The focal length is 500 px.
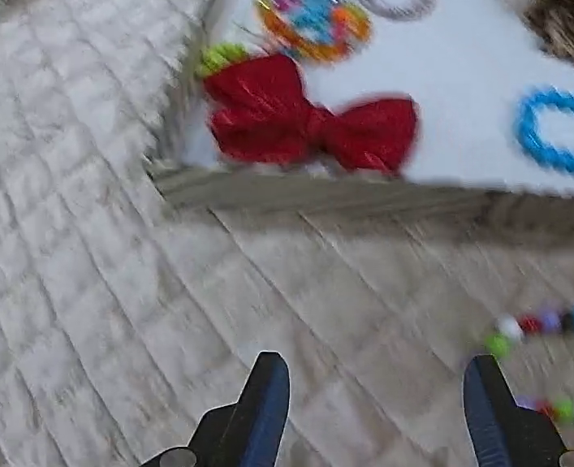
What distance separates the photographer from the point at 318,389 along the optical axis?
0.190 meters

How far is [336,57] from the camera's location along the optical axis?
27.1cm

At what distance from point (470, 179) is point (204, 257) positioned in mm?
130

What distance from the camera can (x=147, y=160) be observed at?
20.8 centimetres

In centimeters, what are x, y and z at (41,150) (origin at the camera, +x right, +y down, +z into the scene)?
(-14.8, -4.9, 27.2)

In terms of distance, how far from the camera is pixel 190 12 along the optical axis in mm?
317

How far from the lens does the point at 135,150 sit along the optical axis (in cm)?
26.2

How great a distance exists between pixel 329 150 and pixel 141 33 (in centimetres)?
17.7

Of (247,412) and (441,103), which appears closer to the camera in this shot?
(247,412)

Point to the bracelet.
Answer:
(566, 374)

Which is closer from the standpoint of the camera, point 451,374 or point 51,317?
point 451,374

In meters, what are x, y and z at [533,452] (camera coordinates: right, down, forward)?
(0.042, 0.039, 0.074)

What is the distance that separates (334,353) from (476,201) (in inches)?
3.38

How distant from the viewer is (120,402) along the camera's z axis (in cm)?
19.5

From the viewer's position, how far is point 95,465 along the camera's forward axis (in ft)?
0.599

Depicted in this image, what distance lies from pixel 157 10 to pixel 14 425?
0.904ft

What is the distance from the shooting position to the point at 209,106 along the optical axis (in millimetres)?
261

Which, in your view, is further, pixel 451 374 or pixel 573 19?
pixel 573 19
